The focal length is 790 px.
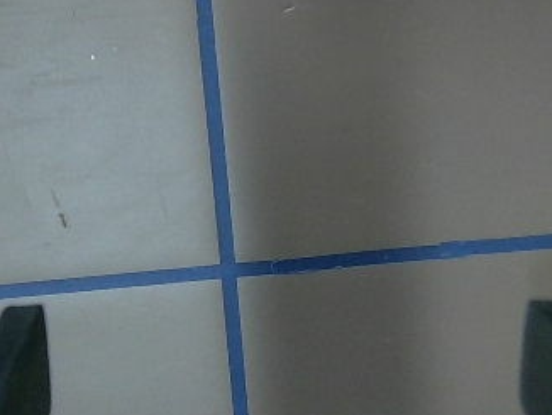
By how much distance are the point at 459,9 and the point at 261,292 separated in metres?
0.217

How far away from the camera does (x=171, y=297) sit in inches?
20.55

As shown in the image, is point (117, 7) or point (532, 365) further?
point (117, 7)

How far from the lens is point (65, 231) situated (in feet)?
1.649

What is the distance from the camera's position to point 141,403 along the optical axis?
0.545 metres

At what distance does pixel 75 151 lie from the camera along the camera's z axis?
0.486 metres

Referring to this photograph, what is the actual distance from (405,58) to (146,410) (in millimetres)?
289

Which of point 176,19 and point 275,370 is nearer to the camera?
point 176,19

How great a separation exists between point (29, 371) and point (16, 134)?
1.232ft

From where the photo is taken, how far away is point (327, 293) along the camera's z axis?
528 mm

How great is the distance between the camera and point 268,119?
488mm

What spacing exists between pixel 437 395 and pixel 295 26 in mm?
268

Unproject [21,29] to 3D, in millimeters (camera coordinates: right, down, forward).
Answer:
(-153, -106, 460)

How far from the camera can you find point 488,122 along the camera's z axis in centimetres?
49.9

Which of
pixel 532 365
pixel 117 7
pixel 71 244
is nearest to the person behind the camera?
pixel 532 365

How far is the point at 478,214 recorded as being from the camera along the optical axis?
51.8 centimetres

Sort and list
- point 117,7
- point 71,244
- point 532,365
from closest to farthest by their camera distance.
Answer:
point 532,365 → point 117,7 → point 71,244

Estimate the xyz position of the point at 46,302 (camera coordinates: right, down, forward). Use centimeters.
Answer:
(-15.0, 6.2, 51.7)

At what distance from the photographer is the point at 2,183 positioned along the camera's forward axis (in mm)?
490

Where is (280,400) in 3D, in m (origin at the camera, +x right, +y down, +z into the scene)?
(0.002, 0.129, 0.551)

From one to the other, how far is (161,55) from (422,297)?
23.1 centimetres

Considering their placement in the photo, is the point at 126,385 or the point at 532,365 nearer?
the point at 532,365

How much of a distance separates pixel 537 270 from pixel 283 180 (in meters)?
0.177
